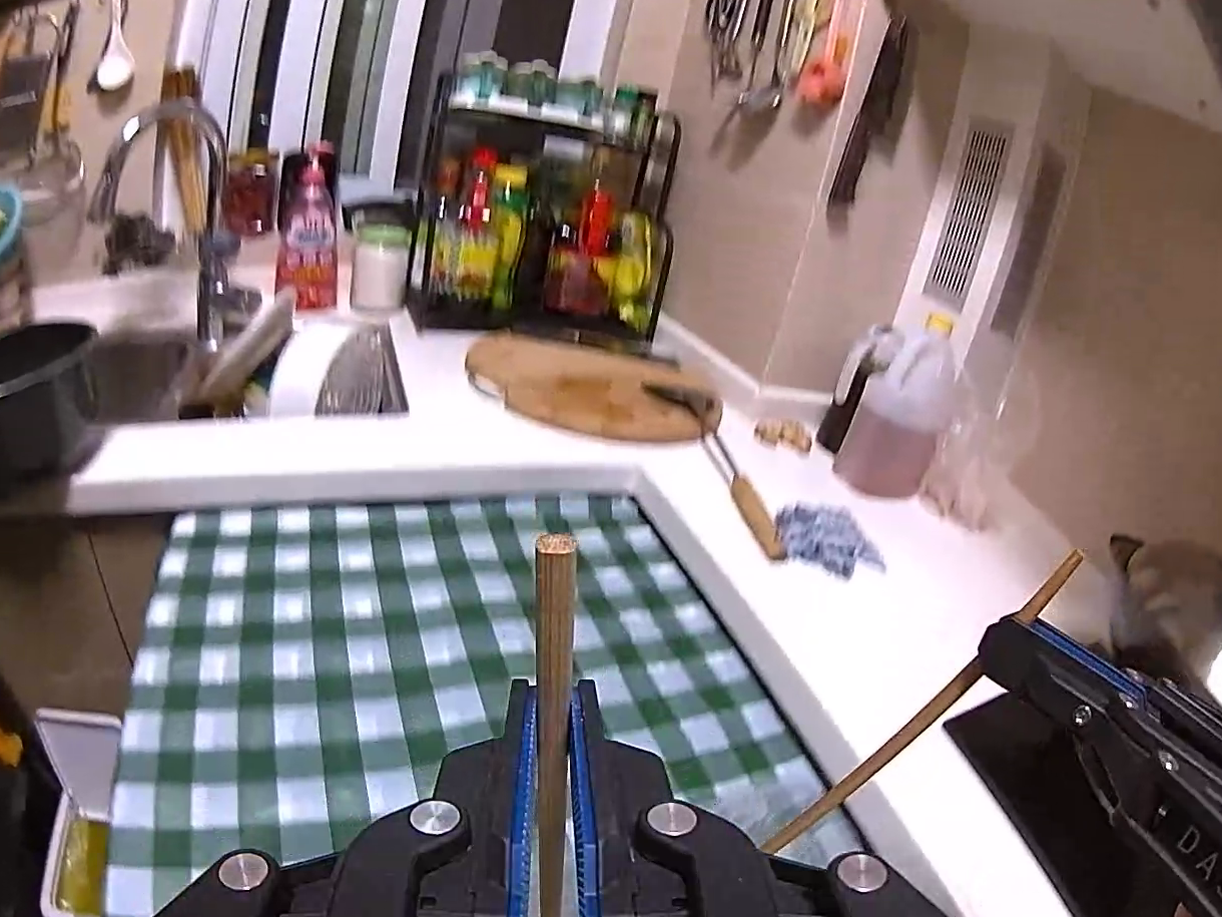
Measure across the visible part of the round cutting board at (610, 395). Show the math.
Real span ≈ 33.3 cm
Edge pixels: (466, 364), (719, 419)
Span in the image = sqrt((719 - 466)^2 + (419 - 364)^2) = 259 px
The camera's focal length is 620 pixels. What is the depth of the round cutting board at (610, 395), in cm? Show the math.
Distance from the camera = focal length * real span / span in the image = 620 * 33.3 / 259 = 79.7 cm
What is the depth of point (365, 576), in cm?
50.9
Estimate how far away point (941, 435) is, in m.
0.679
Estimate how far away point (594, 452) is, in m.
0.663
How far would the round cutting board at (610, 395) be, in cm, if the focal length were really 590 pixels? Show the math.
Distance from the camera = focal length * real span / span in the image = 590 * 33.3 / 259 = 75.9 cm
